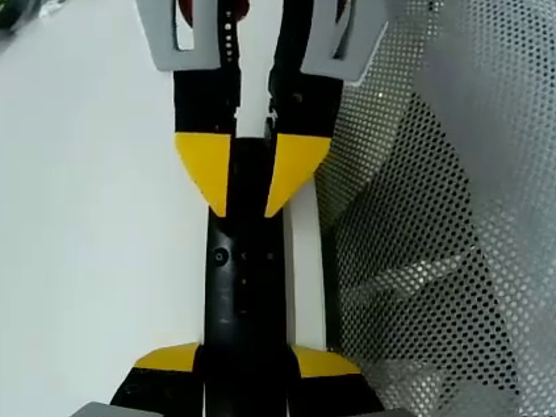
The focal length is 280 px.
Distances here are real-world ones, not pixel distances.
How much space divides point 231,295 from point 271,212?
0.04 m

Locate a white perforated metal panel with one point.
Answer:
(472, 211)

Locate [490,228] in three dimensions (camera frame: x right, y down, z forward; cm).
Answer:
(11.4, 1.0, 11.6)

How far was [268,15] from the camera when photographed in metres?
0.23

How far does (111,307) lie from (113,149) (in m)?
0.10

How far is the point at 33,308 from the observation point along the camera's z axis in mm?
113

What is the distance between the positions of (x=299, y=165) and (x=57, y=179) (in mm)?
165

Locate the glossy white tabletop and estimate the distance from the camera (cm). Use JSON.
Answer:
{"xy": [25, 263], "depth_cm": 12.3}

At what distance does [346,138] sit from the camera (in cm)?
18.7

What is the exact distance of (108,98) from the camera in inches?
6.97

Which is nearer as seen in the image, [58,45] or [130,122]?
[130,122]

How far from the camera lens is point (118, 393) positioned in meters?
0.06

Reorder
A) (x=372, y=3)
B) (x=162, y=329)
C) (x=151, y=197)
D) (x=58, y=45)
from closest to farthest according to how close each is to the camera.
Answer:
(x=372, y=3) → (x=162, y=329) → (x=151, y=197) → (x=58, y=45)

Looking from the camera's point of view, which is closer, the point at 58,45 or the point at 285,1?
the point at 285,1

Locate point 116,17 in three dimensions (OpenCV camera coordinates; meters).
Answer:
(-0.184, -0.227, 0.229)

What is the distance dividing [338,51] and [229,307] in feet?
0.37

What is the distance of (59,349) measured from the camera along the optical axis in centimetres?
10.8

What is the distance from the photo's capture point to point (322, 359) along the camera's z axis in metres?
0.09

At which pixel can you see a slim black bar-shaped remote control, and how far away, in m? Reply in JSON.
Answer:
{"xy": [243, 309], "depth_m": 0.119}

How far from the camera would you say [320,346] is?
12.6 cm
